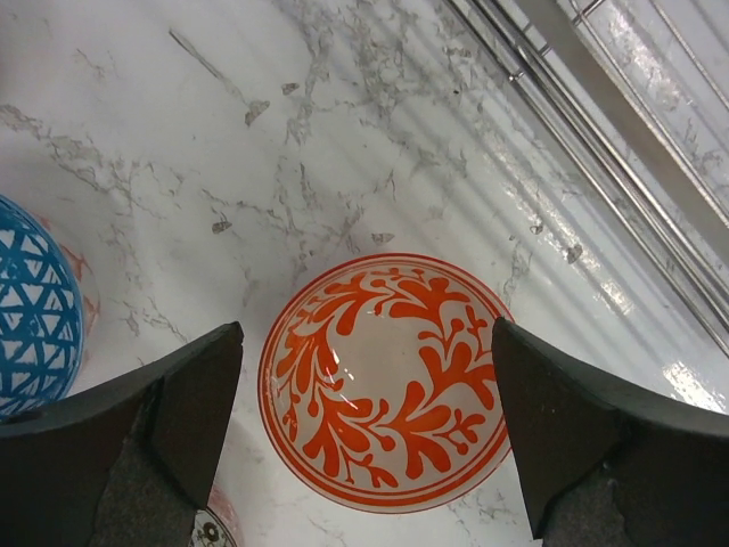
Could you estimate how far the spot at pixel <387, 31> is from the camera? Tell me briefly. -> Roughly 223 mm from the viewpoint.
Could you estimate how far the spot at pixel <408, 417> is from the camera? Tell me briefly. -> Roughly 229 mm from the viewpoint.
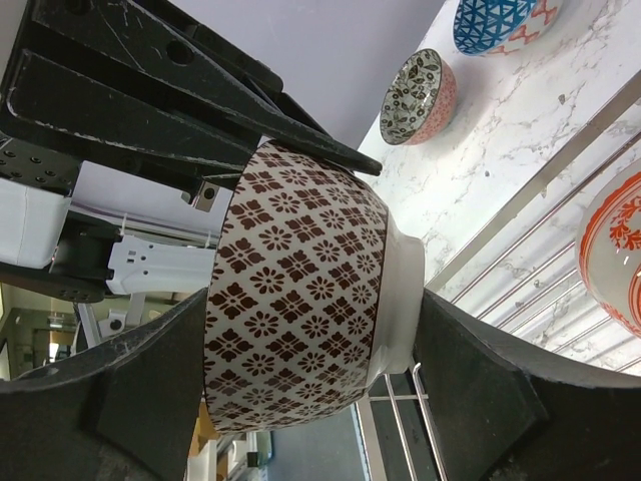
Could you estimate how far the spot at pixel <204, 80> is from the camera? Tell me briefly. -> Roughly 137 mm from the viewpoint.
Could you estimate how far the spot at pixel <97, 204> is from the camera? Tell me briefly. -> Roughly 775 mm from the viewpoint.
